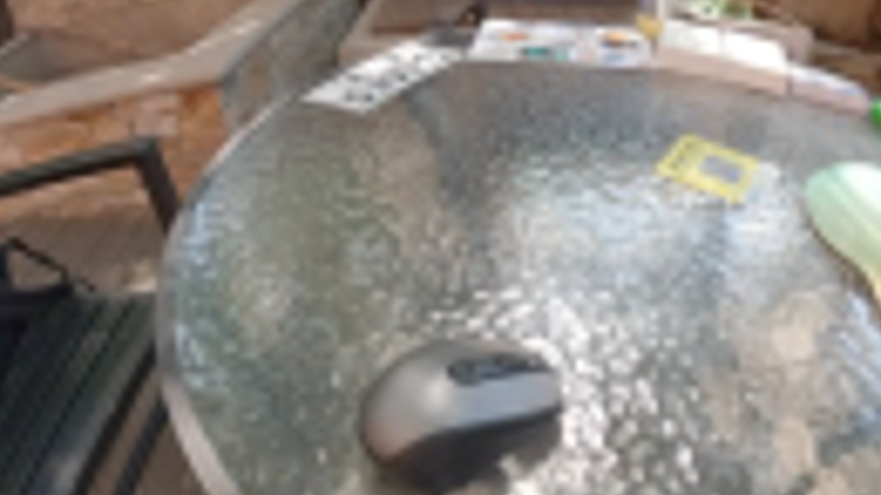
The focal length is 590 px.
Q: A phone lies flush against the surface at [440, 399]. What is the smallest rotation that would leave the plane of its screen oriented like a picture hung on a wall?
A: 80°
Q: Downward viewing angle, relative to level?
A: 37°
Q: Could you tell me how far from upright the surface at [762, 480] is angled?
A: 90°
